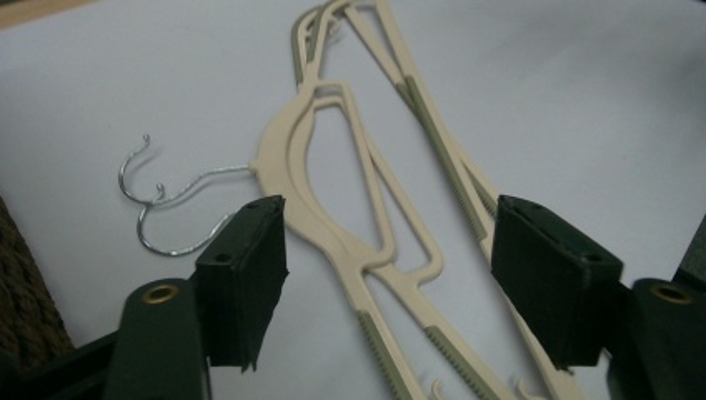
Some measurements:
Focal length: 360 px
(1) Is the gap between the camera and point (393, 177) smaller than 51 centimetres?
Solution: yes
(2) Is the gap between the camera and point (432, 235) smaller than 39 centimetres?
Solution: yes
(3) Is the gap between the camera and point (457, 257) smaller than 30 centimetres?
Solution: yes
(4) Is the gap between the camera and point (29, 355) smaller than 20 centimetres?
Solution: yes
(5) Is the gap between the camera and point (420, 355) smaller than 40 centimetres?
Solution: yes
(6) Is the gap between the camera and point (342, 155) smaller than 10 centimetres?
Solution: no
